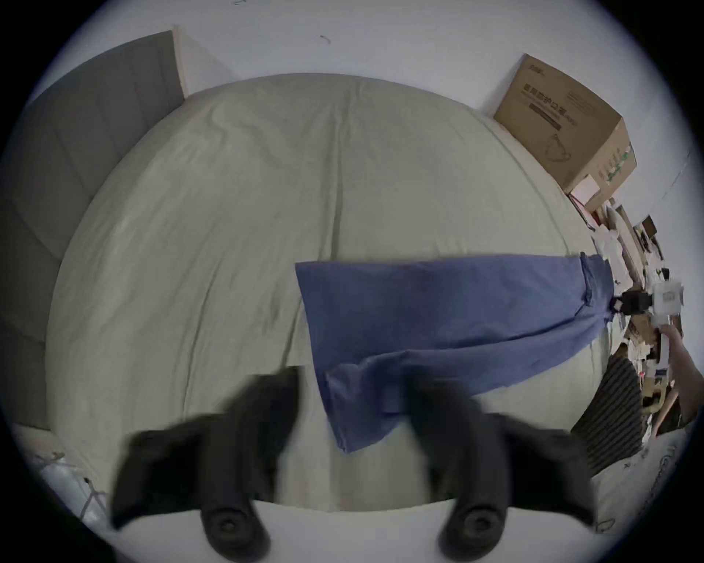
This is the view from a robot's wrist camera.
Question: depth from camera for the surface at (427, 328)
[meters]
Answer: About 0.165 meters.

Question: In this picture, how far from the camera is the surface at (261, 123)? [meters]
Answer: About 0.282 meters.

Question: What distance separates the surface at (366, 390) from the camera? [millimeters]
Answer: About 136 millimeters.

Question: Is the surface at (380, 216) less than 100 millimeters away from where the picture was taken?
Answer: No.

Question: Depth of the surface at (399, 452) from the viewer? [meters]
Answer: About 0.123 meters.

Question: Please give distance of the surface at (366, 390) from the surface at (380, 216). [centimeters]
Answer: About 16.8 centimeters.

